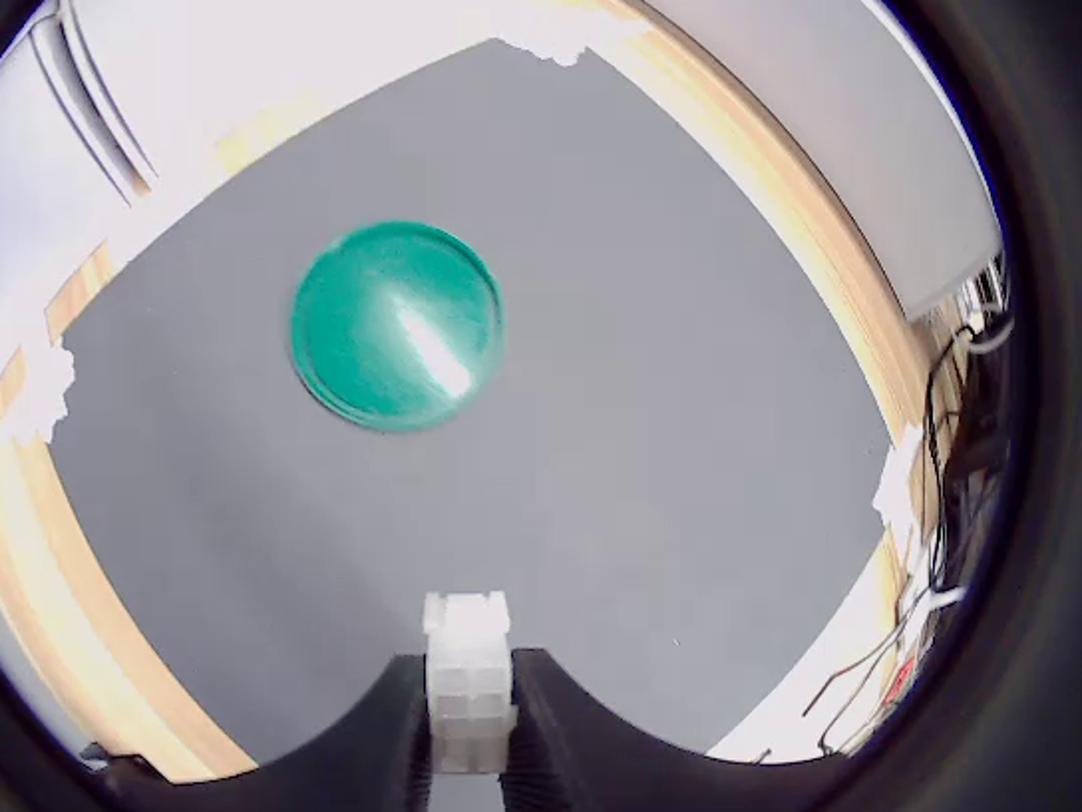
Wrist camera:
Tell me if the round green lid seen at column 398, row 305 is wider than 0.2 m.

no

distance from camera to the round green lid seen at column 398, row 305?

about 23.0 cm

